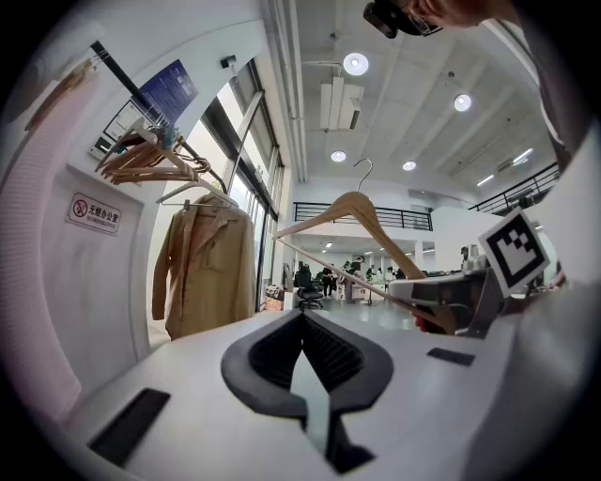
Depth to point column 269, row 186, please.
A: 3.49 m
B: 1.85 m
C: 0.52 m
D: 0.98 m
A: 3.49 m
Depth to point column 241, row 310, please.
A: 0.31 m
B: 0.18 m
C: 0.53 m
D: 0.11 m
C: 0.53 m
Depth to point column 205, row 260, please.
A: 0.56 m
B: 0.30 m
C: 0.16 m
D: 0.09 m
A: 0.56 m
Depth to point column 238, row 178, please.
A: 4.01 m
B: 2.00 m
B: 2.00 m
Depth to point column 408, row 250, please.
A: 1.78 m
B: 2.88 m
C: 7.51 m
D: 4.65 m
D: 4.65 m
